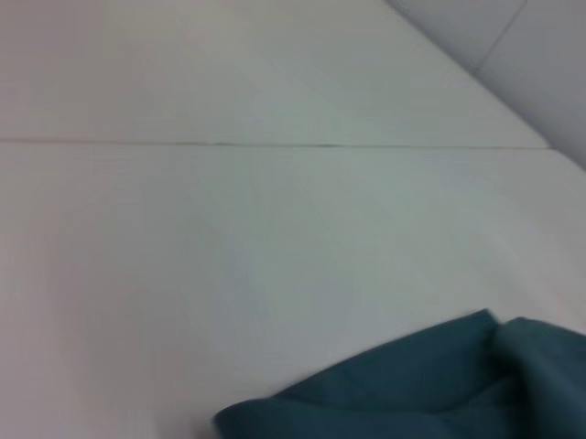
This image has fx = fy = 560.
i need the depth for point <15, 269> approximately 25.1 centimetres
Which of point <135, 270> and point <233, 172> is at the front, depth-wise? point <135, 270>
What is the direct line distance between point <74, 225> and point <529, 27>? approximately 77.3 centimetres
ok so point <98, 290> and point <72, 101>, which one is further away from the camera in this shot point <72, 101>
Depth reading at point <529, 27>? approximately 83.1 centimetres
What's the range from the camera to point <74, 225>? approximately 28.6 centimetres
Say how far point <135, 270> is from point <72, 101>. approximately 14.8 centimetres
